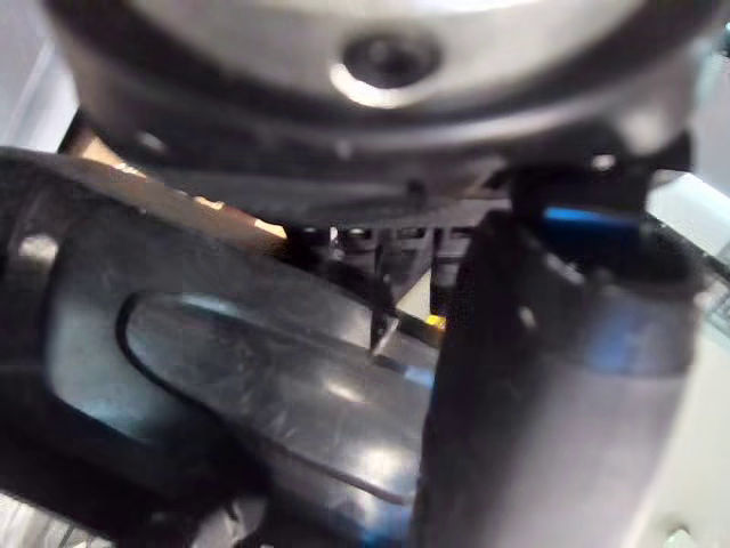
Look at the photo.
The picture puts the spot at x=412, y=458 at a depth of 0.12 m.
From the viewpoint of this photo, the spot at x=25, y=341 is 0.12 m away.
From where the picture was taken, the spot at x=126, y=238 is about 0.11 m away.
